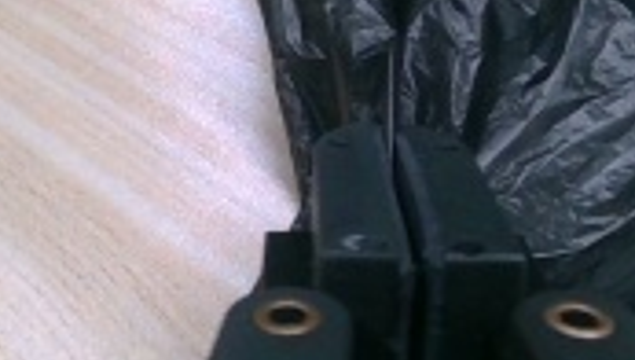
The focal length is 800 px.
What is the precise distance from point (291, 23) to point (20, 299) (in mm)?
54

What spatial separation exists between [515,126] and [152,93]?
60 millimetres

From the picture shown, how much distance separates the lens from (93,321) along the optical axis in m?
0.11

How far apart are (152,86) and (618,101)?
71 millimetres

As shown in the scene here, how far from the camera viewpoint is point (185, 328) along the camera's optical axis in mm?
110

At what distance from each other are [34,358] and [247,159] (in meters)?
0.04

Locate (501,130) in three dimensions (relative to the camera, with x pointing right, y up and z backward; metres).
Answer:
(0.022, 0.006, -0.097)

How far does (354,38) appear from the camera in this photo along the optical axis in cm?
10.4

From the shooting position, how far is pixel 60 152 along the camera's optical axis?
0.404ft

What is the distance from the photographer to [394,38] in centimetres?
10.5

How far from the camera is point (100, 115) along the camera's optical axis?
127 mm

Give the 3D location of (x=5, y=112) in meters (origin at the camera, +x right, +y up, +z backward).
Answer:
(-0.050, 0.011, -0.127)

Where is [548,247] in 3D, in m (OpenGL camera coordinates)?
(0.026, -0.008, -0.091)

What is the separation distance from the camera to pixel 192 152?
12.4 cm

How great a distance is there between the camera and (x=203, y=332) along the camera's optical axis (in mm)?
110

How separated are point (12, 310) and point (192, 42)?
0.170 ft

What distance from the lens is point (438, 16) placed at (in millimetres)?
105
